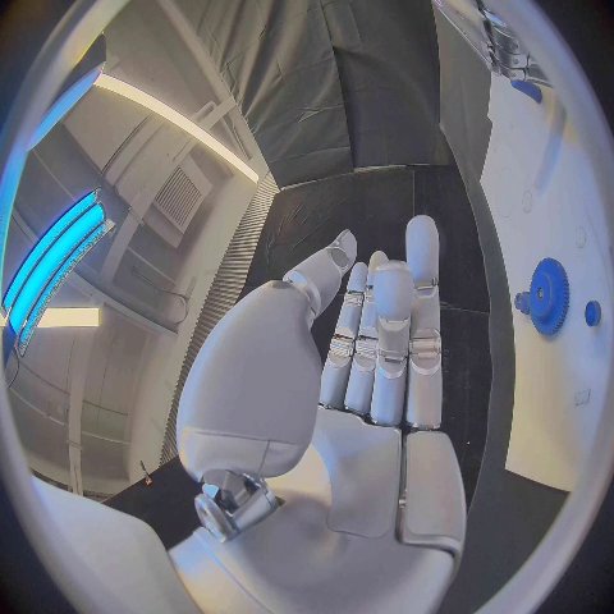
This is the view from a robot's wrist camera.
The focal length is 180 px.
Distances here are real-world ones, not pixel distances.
* **distance between the point at <459, 326> and the point at <237, 273>:** 1.4 m
* **the point at <417, 177> depth:** 0.9 m
* **measured depth of the point at <248, 205>:** 1.7 m
